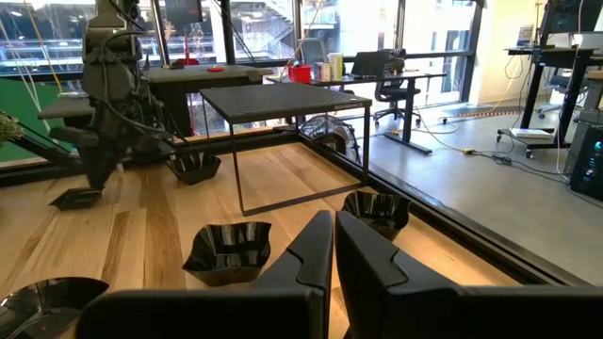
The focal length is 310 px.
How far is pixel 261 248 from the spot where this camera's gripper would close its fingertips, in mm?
268

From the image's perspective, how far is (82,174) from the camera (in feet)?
2.05

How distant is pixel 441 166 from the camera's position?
2820 millimetres

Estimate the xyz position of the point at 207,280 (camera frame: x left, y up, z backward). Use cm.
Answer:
(10.5, -11.6, -32.1)

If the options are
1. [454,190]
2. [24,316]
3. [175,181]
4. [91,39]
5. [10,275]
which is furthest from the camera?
[454,190]

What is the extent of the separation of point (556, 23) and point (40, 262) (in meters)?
3.71

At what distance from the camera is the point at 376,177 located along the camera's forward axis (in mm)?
540

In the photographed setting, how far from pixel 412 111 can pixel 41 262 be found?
3400 mm

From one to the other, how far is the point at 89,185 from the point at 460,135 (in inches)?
150.04

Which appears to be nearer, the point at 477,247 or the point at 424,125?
the point at 477,247

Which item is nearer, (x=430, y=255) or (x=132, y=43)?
(x=430, y=255)

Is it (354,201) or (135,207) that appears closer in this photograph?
(354,201)

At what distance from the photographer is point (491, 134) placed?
11.884 feet

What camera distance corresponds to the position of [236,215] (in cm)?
46.2

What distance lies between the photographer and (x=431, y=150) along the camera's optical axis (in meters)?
3.16

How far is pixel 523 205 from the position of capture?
7.023ft

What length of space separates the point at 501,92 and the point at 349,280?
18.972 ft

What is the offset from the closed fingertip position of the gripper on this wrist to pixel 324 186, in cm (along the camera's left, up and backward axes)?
(-2.0, -1.1, -43.5)

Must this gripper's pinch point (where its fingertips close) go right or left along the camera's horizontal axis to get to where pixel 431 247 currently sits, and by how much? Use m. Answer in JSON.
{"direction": "right", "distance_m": 0.142}

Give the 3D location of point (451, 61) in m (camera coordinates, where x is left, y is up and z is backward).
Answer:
(-2.276, 1.712, -4.796)

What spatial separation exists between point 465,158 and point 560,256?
145.6cm

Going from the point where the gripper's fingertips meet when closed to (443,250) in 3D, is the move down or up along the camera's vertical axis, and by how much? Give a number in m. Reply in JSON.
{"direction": "down", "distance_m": 0.079}

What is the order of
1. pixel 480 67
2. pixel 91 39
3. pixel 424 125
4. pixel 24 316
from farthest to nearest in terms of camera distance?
pixel 480 67, pixel 424 125, pixel 91 39, pixel 24 316

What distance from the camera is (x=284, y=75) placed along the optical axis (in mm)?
2620

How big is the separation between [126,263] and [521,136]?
142.69 inches

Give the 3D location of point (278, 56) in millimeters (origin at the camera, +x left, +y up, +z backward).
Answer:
(347, 1370, -3695)

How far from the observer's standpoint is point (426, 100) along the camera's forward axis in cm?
477.1
